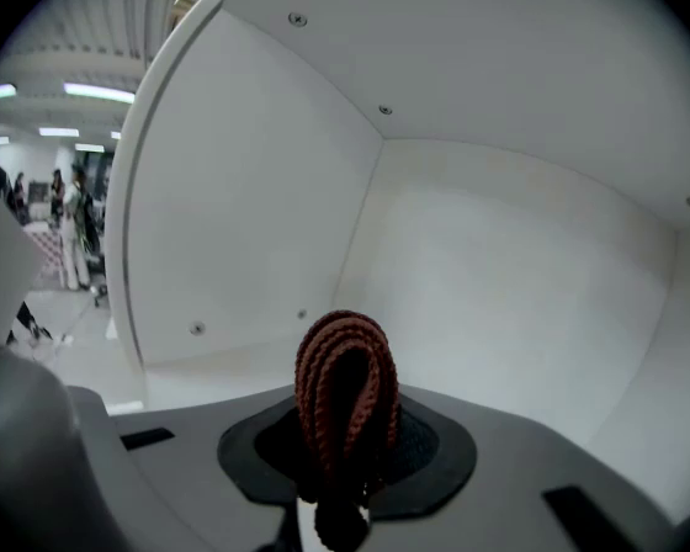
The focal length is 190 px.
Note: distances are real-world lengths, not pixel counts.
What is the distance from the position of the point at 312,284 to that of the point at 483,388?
0.783 ft

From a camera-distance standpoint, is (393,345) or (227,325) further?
(393,345)

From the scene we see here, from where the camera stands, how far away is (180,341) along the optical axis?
13.9cm

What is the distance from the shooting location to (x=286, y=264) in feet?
0.663

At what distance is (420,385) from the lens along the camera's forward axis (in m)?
0.196

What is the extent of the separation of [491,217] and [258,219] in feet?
0.756

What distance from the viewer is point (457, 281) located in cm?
18.0

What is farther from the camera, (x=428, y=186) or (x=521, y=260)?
(x=428, y=186)

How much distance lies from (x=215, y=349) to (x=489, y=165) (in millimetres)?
354

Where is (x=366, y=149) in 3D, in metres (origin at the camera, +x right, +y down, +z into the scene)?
(0.027, -0.165, 0.218)

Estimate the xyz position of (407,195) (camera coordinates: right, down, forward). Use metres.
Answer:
(0.076, -0.101, 0.215)

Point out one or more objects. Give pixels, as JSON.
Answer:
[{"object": "cloth", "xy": [346, 381]}]

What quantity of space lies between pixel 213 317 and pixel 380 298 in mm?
191

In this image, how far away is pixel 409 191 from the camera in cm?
21.3

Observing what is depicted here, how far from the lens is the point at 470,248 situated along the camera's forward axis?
172 millimetres

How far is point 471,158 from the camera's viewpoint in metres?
0.166

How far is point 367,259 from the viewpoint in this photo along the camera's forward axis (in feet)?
0.818

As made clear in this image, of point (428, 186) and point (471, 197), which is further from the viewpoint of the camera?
point (428, 186)
